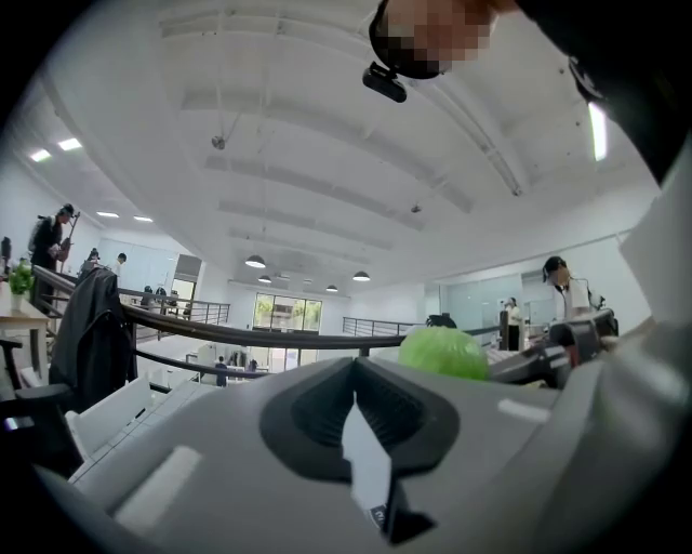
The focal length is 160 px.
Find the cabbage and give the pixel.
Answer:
(444, 351)

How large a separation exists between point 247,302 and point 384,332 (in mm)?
4877

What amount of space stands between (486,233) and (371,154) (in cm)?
320.7

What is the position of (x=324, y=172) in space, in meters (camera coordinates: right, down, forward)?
(-0.474, -2.003, 2.788)

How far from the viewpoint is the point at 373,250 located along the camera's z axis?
534.6cm

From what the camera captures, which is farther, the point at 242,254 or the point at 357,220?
the point at 242,254

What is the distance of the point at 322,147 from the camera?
88.80 inches

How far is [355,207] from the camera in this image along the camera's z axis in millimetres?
3662

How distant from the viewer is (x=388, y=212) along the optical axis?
146.64 inches

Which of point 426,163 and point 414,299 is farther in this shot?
point 414,299

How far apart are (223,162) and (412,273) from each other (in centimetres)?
537.8

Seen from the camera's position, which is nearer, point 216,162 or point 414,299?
point 216,162

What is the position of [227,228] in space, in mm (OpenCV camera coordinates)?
(-3725, -1485, 4203)

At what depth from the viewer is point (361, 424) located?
18.53 inches

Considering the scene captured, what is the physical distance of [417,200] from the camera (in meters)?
3.209

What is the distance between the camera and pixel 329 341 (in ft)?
2.926

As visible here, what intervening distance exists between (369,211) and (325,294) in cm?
372.0

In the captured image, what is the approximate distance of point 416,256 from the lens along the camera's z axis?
4.700m
